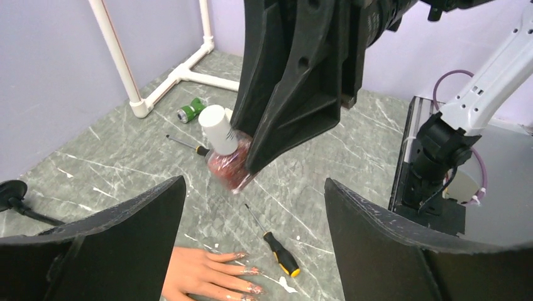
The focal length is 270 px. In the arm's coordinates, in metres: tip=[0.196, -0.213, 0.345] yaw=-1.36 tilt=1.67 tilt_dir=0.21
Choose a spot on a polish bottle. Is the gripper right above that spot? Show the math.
Polish bottle: at (230, 141)
Spot straight below the gripper: below the picture
Error right in the picture ≈ -0.017 m
Error up in the picture ≈ 0.032 m
Picture right, in the arm's axes = (cos(yaw), sin(yaw)) = (cos(-1.36), sin(-1.36)) = (0.209, -0.978)
Picture up, in the arm's axes = (-sin(yaw), cos(yaw)) = (0.978, 0.209)
Move = error right × picture right + error up × picture up = -0.017 × (0.209, -0.978) + 0.032 × (0.978, 0.209) = (0.028, 0.023) m
New position = tip + move = (0.196, -0.213) + (0.028, 0.023) = (0.224, -0.190) m
Distance to move = √(0.028² + 0.023²) = 0.036 m
Lined up (within 0.02 m)? 0.036 ≥ 0.02, so no
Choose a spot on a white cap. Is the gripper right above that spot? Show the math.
White cap: at (214, 120)
Spot straight below the gripper: below the picture
Error right in the picture ≈ -0.024 m
Error up in the picture ≈ 0.030 m
Picture right, in the arm's axes = (cos(yaw), sin(yaw)) = (cos(-1.36), sin(-1.36)) = (0.209, -0.978)
Picture up, in the arm's axes = (-sin(yaw), cos(yaw)) = (0.978, 0.209)
Move = error right × picture right + error up × picture up = -0.024 × (0.209, -0.978) + 0.030 × (0.978, 0.209) = (0.024, 0.030) m
New position = tip + move = (0.196, -0.213) + (0.024, 0.030) = (0.220, -0.183) m
Distance to move = √(0.024² + 0.030²) = 0.038 m
Lined up (within 0.02 m)? 0.038 ≥ 0.02, so no
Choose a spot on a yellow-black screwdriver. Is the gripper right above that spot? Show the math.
Yellow-black screwdriver: at (285, 259)
Spot straight below the gripper: below the picture
Error right in the picture ≈ 0.036 m
Error up in the picture ≈ 0.088 m
Picture right, in the arm's axes = (cos(yaw), sin(yaw)) = (cos(-1.36), sin(-1.36)) = (0.209, -0.978)
Picture up, in the arm's axes = (-sin(yaw), cos(yaw)) = (0.978, 0.209)
Move = error right × picture right + error up × picture up = 0.036 × (0.209, -0.978) + 0.088 × (0.978, 0.209) = (0.094, -0.017) m
New position = tip + move = (0.196, -0.213) + (0.094, -0.017) = (0.290, -0.230) m
Distance to move = √(0.094² + (-0.017)²) = 0.096 m
Lined up (within 0.02 m)? 0.096 ≥ 0.02, so no
